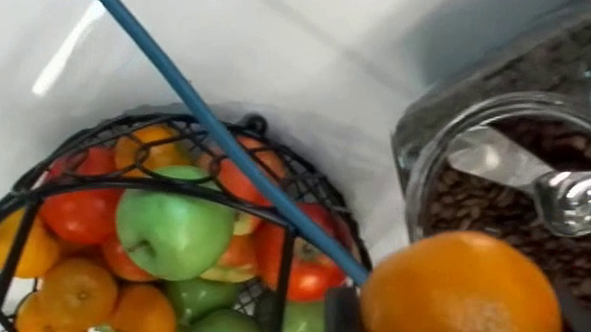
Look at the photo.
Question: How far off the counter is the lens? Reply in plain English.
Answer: The camera is 377 millimeters above the counter.

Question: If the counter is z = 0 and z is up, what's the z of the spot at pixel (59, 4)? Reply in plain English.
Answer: Relative to the counter, the height of the spot at pixel (59, 4) is 0 millimeters.

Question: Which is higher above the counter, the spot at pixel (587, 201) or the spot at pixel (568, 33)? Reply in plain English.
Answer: Of the spot at pixel (587, 201) and the spot at pixel (568, 33), the spot at pixel (587, 201) is higher.

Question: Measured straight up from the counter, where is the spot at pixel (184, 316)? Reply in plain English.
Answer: The spot at pixel (184, 316) is 79 millimeters above the counter.

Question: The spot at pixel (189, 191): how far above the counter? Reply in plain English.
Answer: The spot at pixel (189, 191) is 103 millimeters above the counter.

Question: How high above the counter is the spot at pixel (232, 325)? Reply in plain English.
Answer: Relative to the counter, the height of the spot at pixel (232, 325) is 82 millimeters.

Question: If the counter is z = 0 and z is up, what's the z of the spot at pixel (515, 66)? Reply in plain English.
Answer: Measured up from the counter, the spot at pixel (515, 66) is at 77 millimeters.

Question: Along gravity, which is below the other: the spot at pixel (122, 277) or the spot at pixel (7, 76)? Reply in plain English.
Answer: The one that's lower is the spot at pixel (7, 76).

